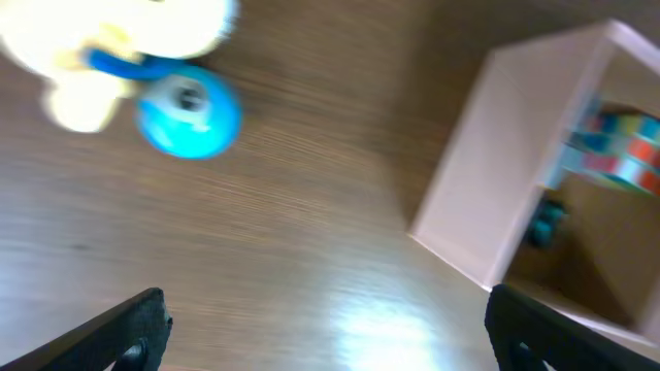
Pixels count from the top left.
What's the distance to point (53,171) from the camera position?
23.1 centimeters.
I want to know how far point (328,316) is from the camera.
31.2 centimeters.
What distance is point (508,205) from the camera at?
22.6 centimeters.
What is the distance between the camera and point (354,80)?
27.4 centimeters.
